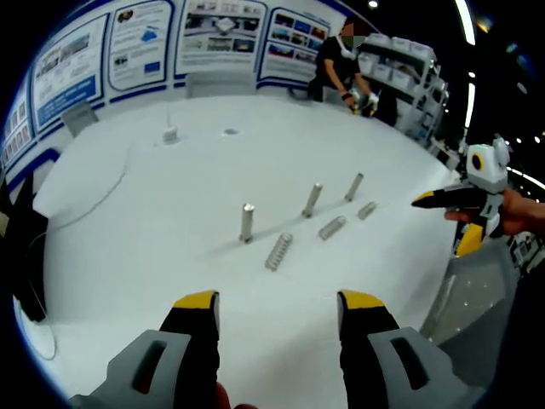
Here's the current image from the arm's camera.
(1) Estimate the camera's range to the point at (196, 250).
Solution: Roughly 20.4cm.
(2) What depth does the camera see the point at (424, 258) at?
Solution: The camera is 25.2cm from the point at (424, 258).
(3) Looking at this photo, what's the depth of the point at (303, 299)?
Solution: Depth: 18.4cm.
